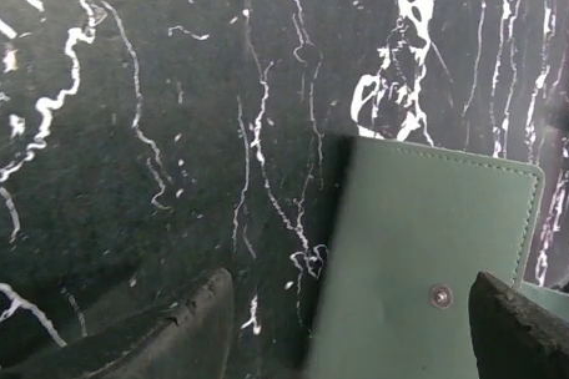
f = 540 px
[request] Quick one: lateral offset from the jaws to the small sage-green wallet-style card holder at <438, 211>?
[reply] right by 1.3 inches
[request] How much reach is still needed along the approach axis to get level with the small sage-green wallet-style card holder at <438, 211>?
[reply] 1.8 inches
